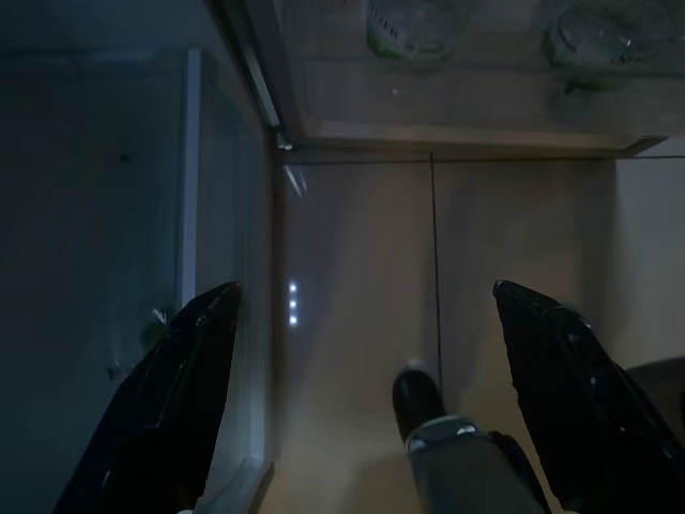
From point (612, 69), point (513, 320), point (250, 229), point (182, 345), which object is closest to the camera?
point (182, 345)

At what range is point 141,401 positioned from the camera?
2.76 inches

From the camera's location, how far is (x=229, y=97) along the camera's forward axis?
44.4 cm

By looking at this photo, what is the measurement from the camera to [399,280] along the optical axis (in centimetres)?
66.3

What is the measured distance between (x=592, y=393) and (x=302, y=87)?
0.431 meters

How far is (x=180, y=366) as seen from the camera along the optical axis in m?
0.076

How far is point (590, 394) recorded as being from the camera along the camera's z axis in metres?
0.071

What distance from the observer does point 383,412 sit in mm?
639

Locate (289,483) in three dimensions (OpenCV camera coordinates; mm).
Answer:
(-79, 332, 622)

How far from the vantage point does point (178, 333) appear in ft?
0.273

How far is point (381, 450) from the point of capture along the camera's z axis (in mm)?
633

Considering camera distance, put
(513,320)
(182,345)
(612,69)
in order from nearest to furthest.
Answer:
(182,345)
(513,320)
(612,69)

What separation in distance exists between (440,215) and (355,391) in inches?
11.87

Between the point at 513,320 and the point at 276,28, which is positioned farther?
the point at 276,28

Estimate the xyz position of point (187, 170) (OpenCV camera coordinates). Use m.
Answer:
(-0.126, -0.070, 0.345)

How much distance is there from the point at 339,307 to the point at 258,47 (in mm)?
386

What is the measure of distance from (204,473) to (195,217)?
0.932 feet

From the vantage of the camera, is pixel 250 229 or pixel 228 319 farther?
pixel 250 229

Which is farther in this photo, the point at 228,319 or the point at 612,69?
the point at 612,69

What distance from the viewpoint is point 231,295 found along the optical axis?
0.102 meters

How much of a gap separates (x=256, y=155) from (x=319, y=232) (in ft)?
0.519

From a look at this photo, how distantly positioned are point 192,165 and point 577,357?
1.079 feet

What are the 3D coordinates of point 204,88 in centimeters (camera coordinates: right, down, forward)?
(-12.0, -14.6, 36.8)
